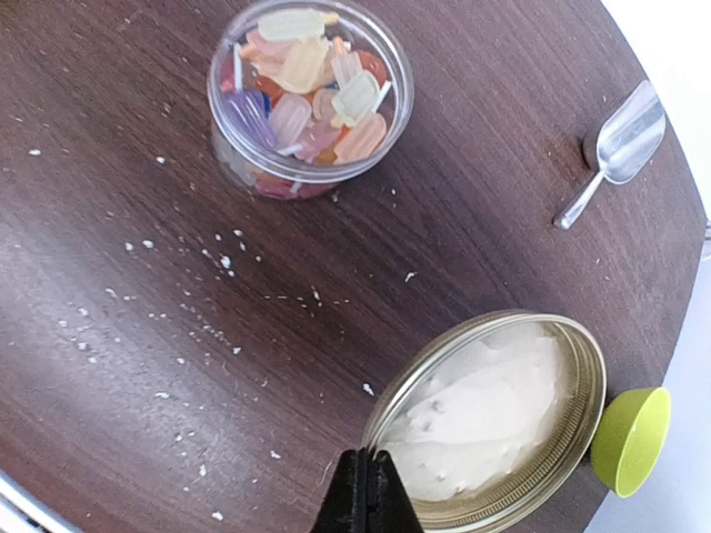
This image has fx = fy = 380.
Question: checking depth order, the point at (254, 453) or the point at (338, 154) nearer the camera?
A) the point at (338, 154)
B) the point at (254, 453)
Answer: A

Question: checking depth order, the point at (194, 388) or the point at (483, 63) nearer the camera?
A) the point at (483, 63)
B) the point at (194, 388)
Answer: B

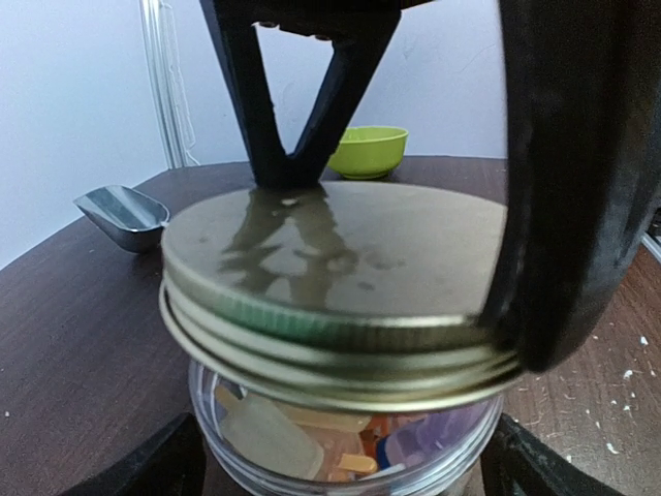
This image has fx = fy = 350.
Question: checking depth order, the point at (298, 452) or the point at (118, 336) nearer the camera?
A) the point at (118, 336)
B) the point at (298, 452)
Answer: B

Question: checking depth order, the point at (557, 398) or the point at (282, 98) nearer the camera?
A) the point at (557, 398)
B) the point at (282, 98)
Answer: A

